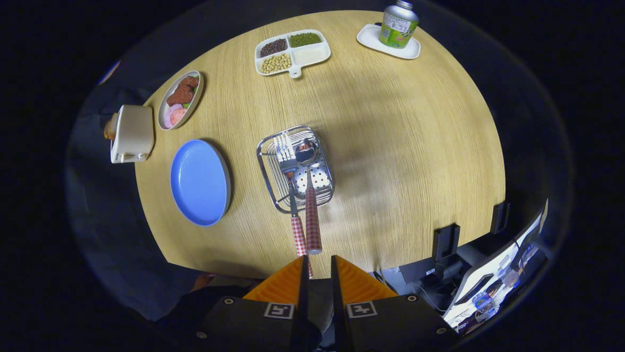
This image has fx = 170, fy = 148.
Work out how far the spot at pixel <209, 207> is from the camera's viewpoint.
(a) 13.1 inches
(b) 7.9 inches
a
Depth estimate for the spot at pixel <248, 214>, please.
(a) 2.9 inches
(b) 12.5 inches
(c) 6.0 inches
b
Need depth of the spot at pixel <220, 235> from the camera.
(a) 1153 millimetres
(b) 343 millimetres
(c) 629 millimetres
b
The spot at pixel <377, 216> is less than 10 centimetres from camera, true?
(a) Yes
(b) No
b
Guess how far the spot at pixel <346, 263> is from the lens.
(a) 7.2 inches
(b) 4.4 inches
b
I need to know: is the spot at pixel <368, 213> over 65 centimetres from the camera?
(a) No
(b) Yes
a
